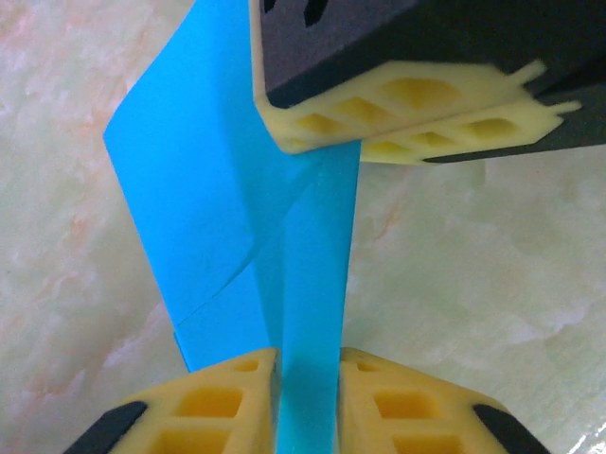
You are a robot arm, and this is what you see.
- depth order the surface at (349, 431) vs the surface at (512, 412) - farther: surface at (512, 412)
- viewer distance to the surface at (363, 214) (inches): 5
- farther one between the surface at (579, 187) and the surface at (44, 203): surface at (44, 203)
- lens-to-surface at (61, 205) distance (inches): 7
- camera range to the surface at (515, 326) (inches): 4
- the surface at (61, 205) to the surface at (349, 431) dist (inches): 6
